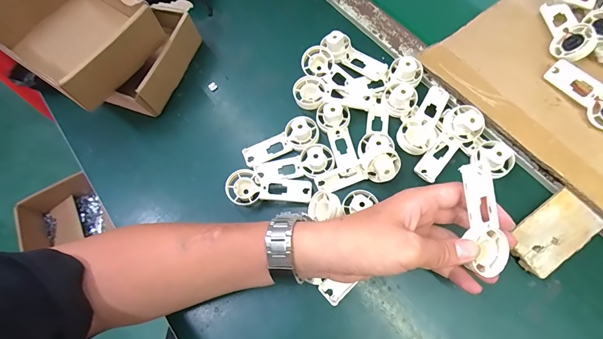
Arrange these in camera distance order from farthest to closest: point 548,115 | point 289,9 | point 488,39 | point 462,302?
point 289,9, point 488,39, point 548,115, point 462,302

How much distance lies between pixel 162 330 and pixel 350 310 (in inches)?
13.92

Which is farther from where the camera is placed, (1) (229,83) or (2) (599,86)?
(1) (229,83)

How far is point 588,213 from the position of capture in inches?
12.49

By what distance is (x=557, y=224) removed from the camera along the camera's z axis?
0.316m

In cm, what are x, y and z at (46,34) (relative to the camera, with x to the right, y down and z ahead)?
(-32.6, -17.3, 41.1)

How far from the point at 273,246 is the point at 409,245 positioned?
0.104 m

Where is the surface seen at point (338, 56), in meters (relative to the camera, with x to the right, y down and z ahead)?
(0.047, -0.145, 0.411)

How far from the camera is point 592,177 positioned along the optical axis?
1.037 feet

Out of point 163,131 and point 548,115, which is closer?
point 548,115

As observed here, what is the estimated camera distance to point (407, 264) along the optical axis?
0.229m

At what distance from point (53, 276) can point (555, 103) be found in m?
0.521

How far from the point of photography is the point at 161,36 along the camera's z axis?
41.2 centimetres

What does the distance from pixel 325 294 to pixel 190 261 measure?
0.443 ft

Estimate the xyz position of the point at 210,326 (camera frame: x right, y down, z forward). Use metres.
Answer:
(-0.094, 0.163, 0.334)

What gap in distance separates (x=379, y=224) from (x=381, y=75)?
224mm

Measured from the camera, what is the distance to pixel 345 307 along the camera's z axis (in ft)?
1.067

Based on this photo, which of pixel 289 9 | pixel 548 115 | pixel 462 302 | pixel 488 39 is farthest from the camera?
pixel 289 9

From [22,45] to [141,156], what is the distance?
20.1 centimetres

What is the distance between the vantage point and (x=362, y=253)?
239 millimetres

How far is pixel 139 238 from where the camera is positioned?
29.3cm

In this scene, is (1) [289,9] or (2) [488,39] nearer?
(2) [488,39]

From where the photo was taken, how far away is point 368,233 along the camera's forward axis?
243mm
